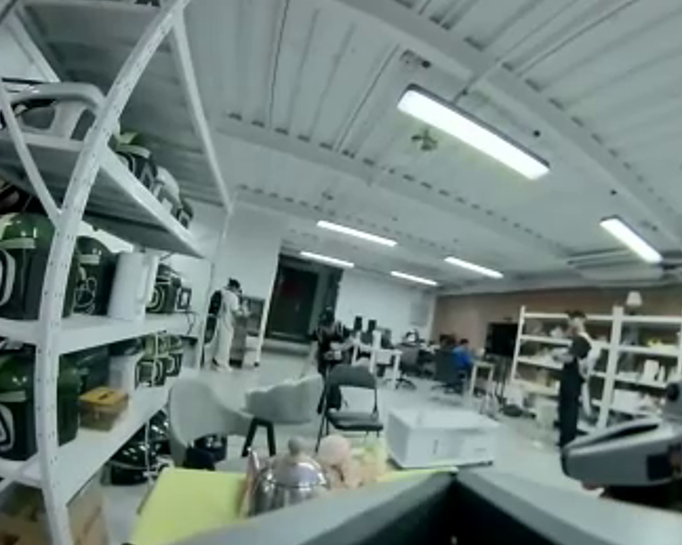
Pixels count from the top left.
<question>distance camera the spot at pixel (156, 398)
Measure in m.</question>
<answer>1.54</answer>
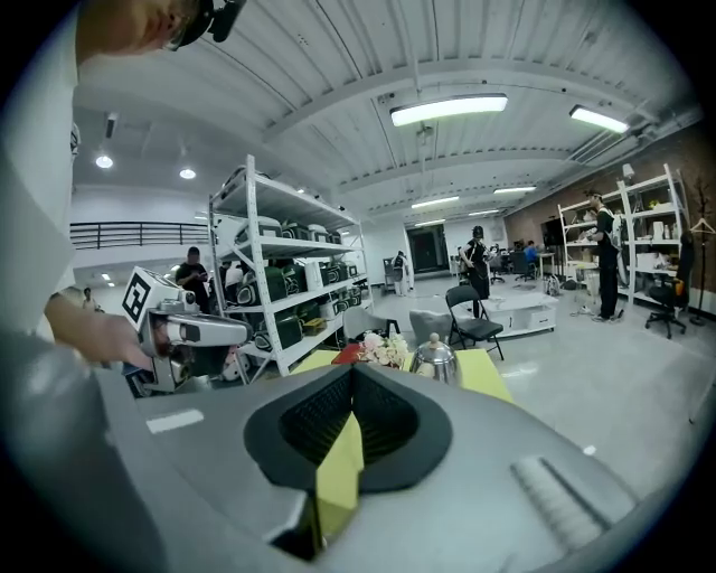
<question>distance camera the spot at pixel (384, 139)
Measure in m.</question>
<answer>1.98</answer>
